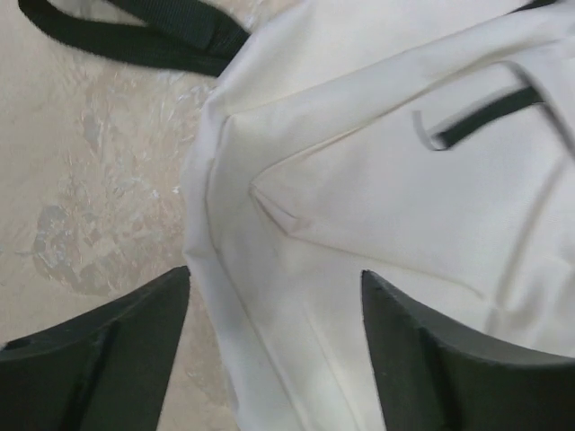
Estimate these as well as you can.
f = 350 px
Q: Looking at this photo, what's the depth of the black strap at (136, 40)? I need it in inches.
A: 8.6 inches
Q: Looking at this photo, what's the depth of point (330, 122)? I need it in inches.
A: 7.6 inches
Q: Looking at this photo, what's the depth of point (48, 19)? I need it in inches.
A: 8.5 inches
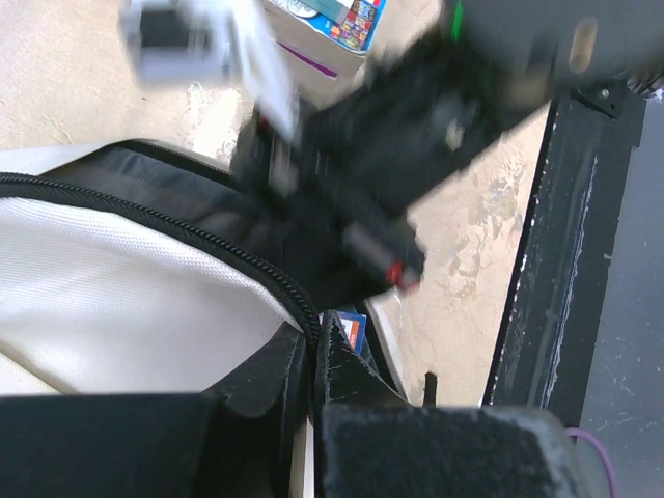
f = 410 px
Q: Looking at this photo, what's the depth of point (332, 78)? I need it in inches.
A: 13.0 inches
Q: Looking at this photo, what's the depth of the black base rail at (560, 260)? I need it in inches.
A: 16.4 inches
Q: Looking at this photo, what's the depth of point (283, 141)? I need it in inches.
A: 6.1 inches
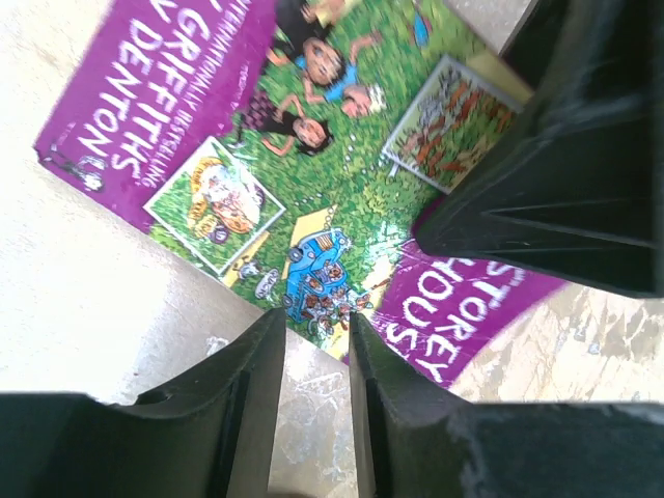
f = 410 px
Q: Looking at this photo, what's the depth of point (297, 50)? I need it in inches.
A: 5.3 inches
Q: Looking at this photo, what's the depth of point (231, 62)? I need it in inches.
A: 5.4 inches
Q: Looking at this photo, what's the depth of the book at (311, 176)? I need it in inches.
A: 6.0 inches
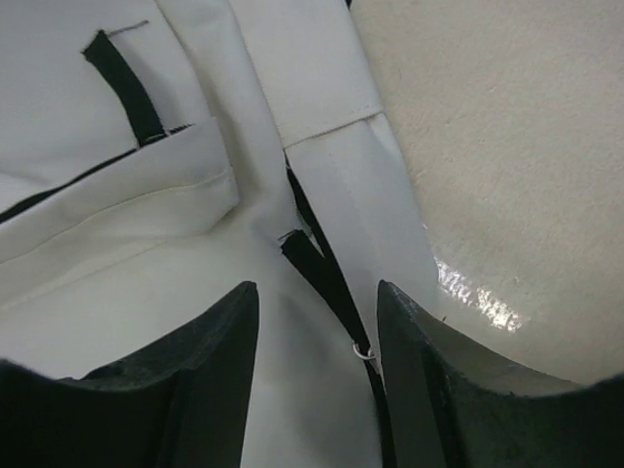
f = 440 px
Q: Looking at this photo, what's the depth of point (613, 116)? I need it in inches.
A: 7.4 inches
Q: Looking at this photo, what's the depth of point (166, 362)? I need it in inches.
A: 3.1 inches
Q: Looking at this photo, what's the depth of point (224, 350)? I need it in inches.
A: 3.7 inches
